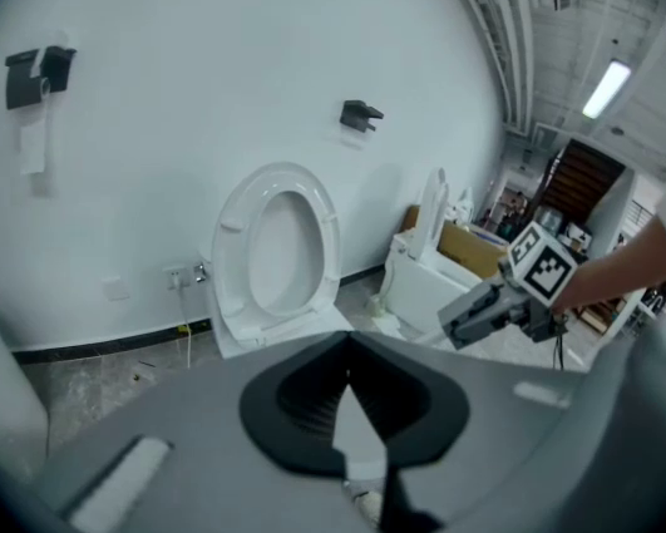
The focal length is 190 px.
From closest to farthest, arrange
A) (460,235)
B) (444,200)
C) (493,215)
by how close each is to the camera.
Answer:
(444,200) → (460,235) → (493,215)

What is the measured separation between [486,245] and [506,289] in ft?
3.837

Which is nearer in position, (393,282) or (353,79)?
(353,79)

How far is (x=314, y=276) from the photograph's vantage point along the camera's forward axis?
560 millimetres

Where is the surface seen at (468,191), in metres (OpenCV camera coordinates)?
(2.014, -1.075, 2.269)

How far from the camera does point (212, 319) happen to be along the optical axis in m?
0.454

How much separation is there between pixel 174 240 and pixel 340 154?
769 mm

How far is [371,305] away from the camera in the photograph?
1.215m

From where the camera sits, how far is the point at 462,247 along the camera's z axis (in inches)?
46.30

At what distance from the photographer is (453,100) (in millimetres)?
1031

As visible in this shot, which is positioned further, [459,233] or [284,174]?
[459,233]

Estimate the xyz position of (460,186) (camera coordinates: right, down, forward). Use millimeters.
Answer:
(1715, -1040, 2065)

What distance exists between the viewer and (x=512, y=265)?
19.6 centimetres

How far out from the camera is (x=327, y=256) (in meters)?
0.539

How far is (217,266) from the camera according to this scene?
0.359 m

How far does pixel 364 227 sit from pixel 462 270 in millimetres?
738

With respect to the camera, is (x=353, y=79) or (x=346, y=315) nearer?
(x=353, y=79)

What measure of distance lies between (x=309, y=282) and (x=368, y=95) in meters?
0.874

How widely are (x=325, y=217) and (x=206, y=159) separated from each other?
0.438 meters

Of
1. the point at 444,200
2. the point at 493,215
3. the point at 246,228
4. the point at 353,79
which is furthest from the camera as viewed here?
the point at 493,215

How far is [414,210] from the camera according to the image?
1.405 meters

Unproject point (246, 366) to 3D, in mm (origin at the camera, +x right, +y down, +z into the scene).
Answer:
(-38, 45, 77)

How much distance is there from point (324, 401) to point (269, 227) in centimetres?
43.2
